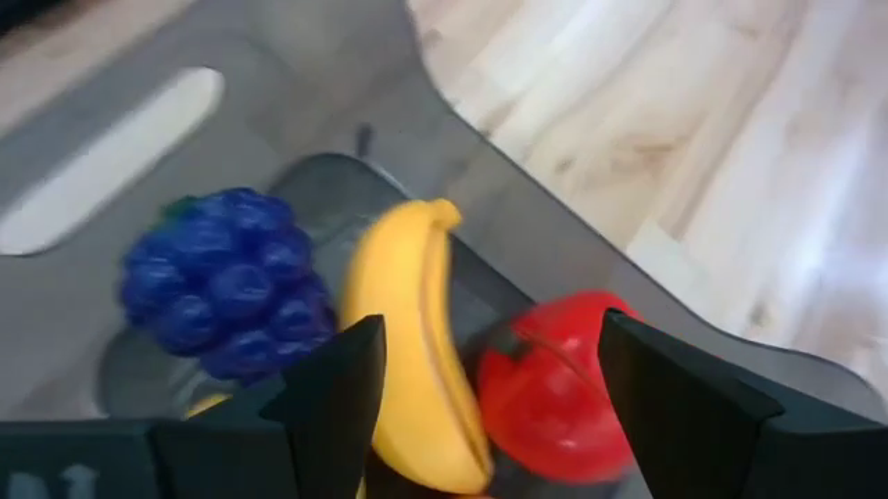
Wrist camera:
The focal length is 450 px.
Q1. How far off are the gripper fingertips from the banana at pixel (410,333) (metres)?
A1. 0.03

